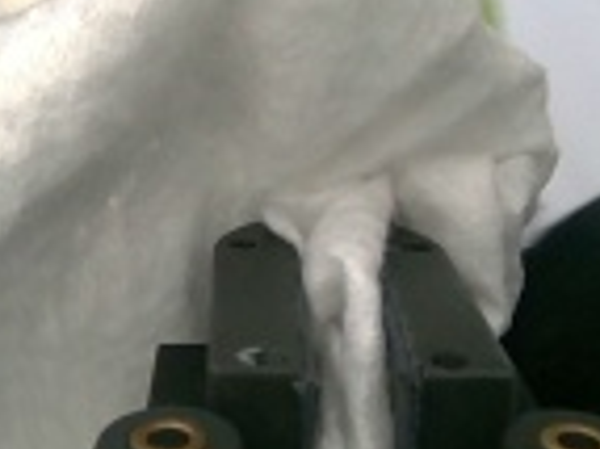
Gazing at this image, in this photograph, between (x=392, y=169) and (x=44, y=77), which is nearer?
(x=44, y=77)

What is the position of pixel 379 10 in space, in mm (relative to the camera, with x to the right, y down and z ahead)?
(8, -23, 100)

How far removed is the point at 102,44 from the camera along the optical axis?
9.1cm

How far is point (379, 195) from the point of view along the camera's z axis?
112mm

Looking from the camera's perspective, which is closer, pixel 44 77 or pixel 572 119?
pixel 44 77

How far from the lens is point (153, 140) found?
0.100 meters

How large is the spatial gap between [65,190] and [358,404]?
3.8cm

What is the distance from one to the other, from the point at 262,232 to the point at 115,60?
2.8 centimetres

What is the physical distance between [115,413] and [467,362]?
50 mm

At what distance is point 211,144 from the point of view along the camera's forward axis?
0.105 m

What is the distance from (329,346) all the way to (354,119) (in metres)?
0.030

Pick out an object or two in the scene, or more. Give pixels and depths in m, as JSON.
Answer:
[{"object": "white wipe", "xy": [245, 123], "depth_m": 0.105}]

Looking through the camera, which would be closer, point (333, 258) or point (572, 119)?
point (333, 258)

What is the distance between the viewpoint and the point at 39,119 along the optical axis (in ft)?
0.299

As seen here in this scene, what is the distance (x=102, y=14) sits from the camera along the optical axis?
0.298ft

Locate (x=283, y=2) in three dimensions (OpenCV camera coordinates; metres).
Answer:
(-0.002, -0.023, 0.096)

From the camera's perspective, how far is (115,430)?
0.070 metres

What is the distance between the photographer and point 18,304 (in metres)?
0.101
